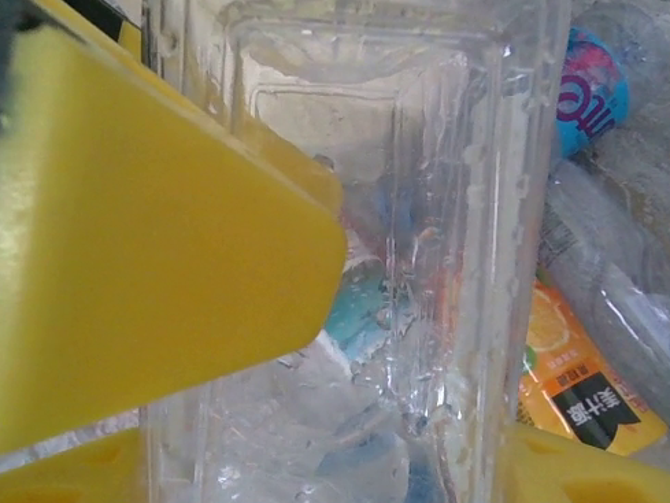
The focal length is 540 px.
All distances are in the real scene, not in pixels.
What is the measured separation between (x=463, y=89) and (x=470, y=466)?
2.00 inches

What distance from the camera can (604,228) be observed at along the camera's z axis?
344 mm

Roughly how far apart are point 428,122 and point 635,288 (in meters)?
0.303

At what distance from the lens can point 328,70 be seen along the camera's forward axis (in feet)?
0.241

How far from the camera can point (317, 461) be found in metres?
0.075

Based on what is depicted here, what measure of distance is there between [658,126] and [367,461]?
37.5 centimetres

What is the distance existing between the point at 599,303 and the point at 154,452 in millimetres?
272

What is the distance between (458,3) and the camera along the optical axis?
0.226ft

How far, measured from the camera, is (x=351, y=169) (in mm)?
77

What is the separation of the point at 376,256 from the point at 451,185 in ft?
0.048

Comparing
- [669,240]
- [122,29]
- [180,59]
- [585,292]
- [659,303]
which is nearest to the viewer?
[180,59]

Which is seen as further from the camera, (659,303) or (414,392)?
(659,303)

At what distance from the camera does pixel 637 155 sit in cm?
35.9

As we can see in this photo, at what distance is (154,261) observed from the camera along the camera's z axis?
45mm

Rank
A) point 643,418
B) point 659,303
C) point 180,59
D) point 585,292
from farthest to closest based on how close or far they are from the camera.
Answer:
1. point 659,303
2. point 585,292
3. point 643,418
4. point 180,59

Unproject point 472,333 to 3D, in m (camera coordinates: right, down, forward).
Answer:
(0.019, 0.011, 0.074)

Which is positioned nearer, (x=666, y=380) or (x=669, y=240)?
(x=666, y=380)

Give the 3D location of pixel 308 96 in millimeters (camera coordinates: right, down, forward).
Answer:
(-4, -22, 75)

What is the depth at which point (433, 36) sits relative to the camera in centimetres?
7.0

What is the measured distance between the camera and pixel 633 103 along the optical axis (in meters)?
0.329

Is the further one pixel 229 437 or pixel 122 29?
pixel 122 29

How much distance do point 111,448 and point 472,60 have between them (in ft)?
0.250

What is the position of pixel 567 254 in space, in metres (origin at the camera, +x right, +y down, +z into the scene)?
(0.127, 0.001, 0.296)
